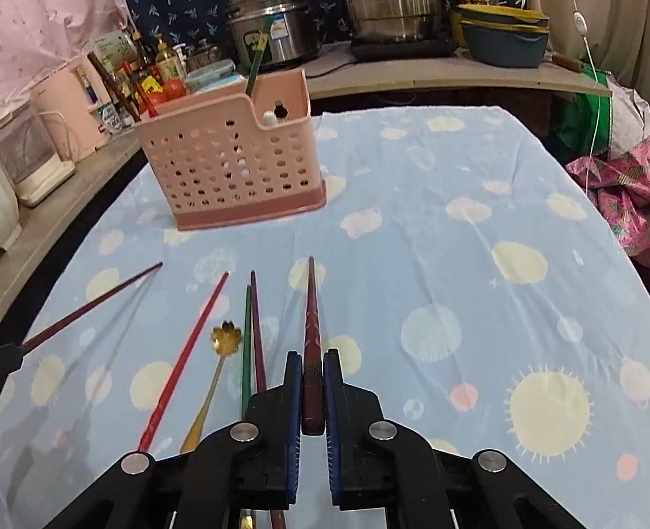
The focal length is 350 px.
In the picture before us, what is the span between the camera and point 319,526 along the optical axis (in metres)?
0.164

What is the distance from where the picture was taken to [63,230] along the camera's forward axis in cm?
44.3

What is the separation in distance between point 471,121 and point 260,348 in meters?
0.476

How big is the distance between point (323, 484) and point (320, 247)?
0.210 m

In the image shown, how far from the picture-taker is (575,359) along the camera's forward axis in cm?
20.3

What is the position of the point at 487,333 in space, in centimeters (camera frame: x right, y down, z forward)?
(12.0, 5.0, 23.7)

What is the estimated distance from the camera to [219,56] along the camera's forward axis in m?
1.018

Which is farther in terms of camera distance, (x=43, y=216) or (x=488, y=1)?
(x=488, y=1)

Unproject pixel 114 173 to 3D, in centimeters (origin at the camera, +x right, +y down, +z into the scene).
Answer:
(-39.4, -17.4, 56.1)

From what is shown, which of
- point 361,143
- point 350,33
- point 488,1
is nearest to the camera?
point 361,143

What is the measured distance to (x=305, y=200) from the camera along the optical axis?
1.252ft

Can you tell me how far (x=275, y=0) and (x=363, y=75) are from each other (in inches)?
15.56

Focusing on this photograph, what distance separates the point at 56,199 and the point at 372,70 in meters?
0.727

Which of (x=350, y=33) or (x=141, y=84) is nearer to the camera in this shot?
(x=141, y=84)

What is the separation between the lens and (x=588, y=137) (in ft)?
2.262

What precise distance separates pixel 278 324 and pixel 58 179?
0.638m

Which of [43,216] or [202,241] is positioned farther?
[43,216]

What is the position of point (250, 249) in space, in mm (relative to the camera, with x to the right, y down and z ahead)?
(-75, -16, 353)

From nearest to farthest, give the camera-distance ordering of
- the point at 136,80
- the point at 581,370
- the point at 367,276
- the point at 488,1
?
1. the point at 581,370
2. the point at 367,276
3. the point at 488,1
4. the point at 136,80

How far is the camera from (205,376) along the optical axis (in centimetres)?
25.5

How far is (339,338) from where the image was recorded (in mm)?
260

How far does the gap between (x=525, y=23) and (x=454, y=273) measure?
2.292 ft

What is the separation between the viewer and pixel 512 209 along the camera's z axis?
328 mm
